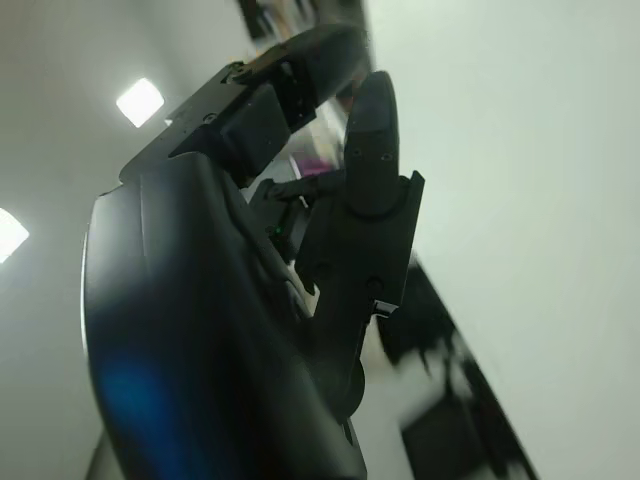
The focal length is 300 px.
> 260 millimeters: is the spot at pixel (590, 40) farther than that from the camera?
no
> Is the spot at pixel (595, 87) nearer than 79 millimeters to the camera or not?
no
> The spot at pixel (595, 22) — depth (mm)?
157 millimeters
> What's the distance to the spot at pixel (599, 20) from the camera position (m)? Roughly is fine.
0.15 meters
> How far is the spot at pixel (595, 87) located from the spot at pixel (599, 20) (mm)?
36 millimeters
